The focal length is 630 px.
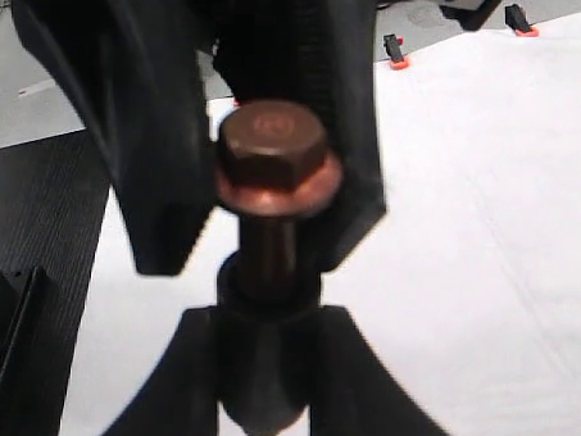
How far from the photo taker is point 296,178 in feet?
0.267

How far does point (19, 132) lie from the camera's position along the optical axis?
2.267 m

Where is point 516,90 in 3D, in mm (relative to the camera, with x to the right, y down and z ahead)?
(196, -112, 559)

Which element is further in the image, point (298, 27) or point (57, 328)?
point (57, 328)

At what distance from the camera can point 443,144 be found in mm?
530

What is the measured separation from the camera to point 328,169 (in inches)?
3.33

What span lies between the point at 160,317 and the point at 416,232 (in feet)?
0.632

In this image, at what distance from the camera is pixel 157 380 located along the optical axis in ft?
0.305

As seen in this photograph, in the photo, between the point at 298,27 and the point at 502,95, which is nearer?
the point at 298,27

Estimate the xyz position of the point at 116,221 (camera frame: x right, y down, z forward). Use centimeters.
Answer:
(-15.2, 0.3, 55.1)

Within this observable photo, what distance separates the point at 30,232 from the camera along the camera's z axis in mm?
566

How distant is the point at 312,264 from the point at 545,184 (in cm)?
41.1

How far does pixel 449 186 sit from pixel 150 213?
0.428 meters

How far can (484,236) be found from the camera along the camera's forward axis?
0.447 meters

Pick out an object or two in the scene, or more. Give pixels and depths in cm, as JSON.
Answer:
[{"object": "sleeve", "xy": [267, 380], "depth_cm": 10.5}, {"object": "bolt", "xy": [275, 157], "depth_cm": 7.9}]

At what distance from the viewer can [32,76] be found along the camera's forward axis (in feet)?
8.557

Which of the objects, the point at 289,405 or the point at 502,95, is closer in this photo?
the point at 289,405
